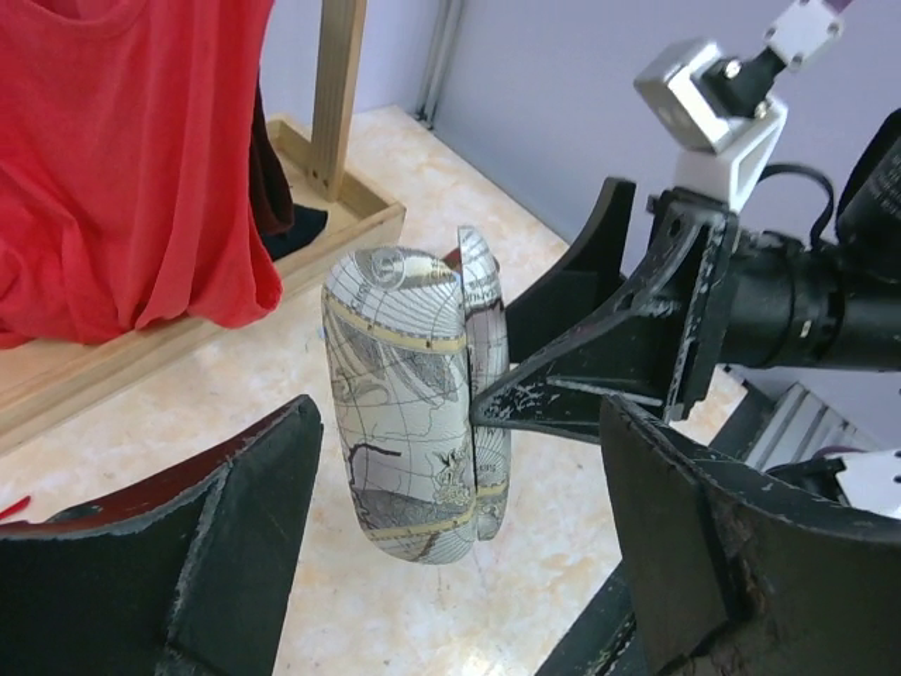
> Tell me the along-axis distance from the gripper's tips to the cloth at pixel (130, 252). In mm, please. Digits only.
230
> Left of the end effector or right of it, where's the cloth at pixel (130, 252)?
left
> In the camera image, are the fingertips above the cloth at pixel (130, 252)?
no
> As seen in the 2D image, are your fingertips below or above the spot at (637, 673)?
above
